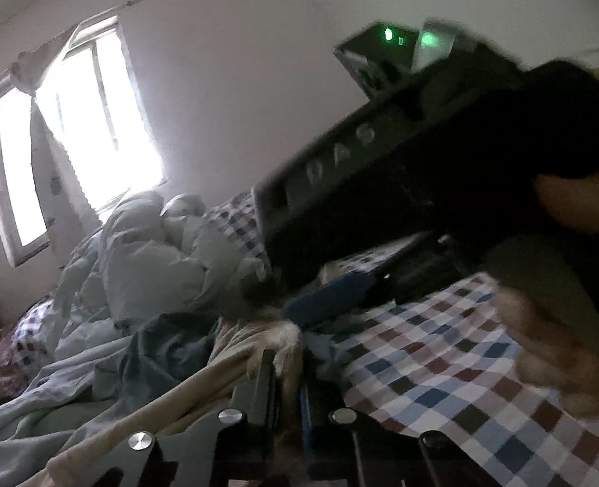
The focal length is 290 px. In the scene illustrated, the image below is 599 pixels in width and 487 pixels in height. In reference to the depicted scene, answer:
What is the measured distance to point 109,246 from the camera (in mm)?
547

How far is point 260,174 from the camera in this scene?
4.590 ft

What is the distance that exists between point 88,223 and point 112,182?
0.285 m

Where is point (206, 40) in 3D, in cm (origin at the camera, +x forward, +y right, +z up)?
(129.0, -47.9, 113.9)

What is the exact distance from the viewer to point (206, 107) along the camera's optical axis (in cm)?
131.5

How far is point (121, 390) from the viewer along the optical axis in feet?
0.952

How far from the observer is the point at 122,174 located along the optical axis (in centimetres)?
129.8

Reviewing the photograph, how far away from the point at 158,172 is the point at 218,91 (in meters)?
0.506

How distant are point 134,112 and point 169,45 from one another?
420 millimetres

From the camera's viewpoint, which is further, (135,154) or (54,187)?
(135,154)

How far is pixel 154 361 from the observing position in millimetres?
341

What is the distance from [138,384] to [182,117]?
1.324 meters

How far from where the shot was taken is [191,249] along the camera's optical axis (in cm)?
61.4

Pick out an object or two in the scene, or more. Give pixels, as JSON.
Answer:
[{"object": "beige garment", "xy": [175, 396]}]

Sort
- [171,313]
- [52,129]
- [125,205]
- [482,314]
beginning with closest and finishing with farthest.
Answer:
[482,314], [171,313], [125,205], [52,129]

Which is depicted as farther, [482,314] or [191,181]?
[191,181]

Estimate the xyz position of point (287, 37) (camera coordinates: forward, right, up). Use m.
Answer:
(1.417, -0.049, 1.208)

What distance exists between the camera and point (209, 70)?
1305 mm
